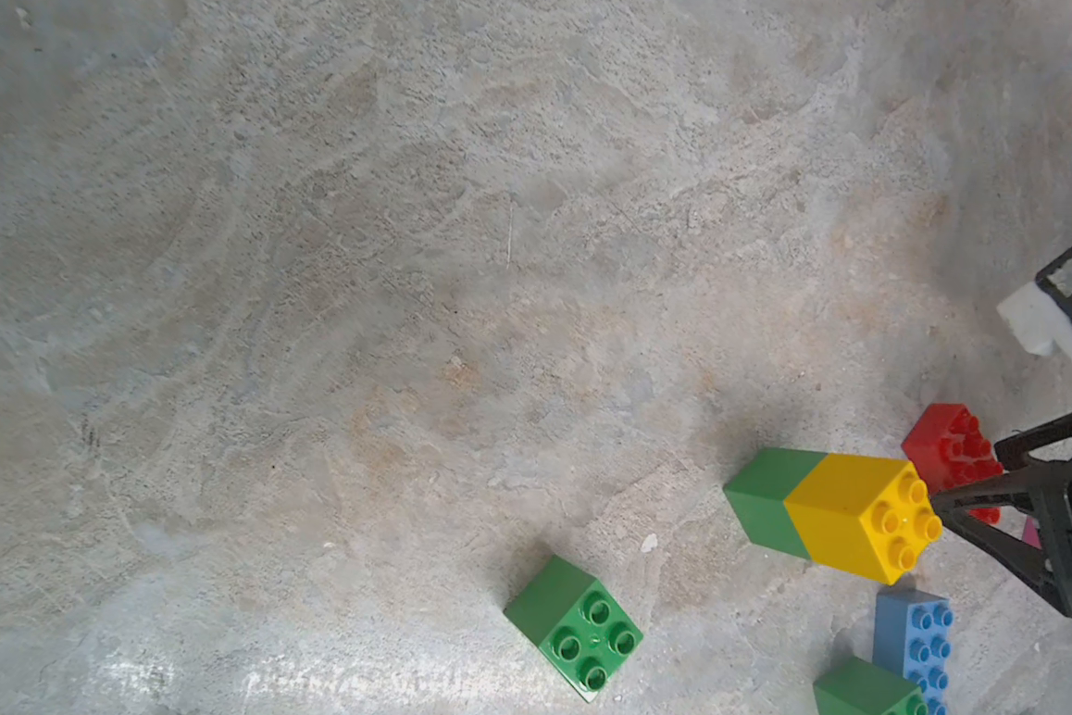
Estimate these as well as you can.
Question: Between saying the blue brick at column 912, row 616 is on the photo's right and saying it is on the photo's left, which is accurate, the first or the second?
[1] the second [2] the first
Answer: 2

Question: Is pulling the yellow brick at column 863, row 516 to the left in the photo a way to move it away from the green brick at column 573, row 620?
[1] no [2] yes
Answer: 1

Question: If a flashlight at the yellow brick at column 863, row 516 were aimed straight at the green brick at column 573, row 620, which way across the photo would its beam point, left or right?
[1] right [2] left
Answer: 2

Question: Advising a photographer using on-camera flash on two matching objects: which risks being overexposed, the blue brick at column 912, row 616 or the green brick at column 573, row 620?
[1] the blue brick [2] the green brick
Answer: 2

